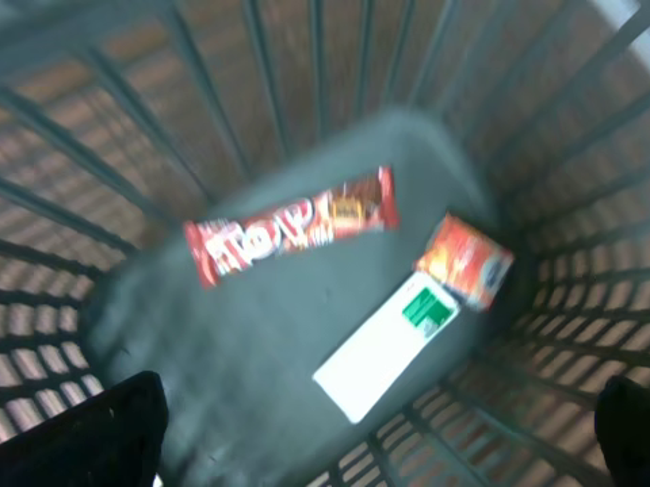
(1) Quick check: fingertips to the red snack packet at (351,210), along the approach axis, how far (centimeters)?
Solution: 29.0
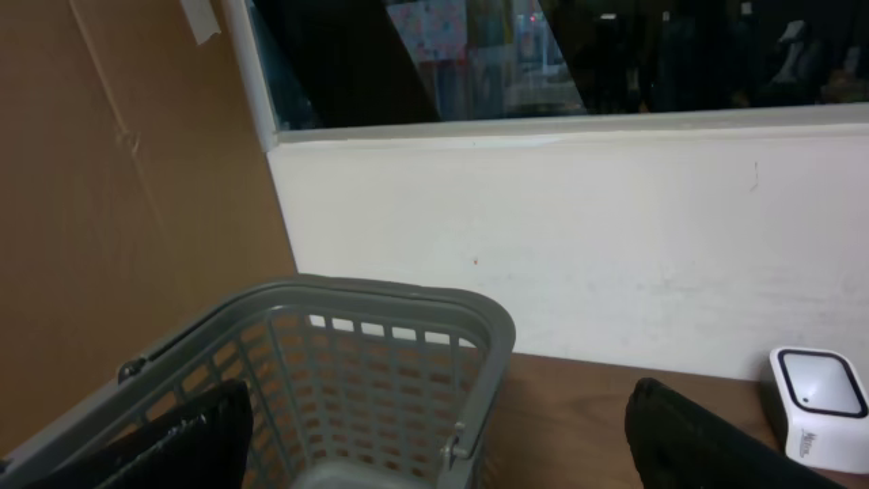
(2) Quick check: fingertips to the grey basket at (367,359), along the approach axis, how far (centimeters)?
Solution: 27.7
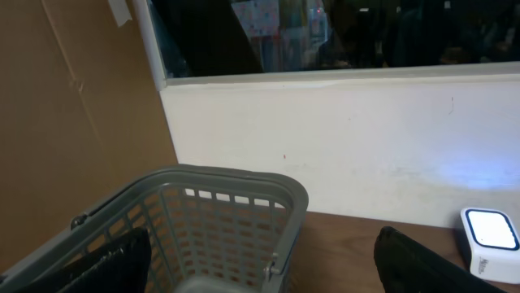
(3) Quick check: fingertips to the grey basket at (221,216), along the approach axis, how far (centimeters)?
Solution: 27.8
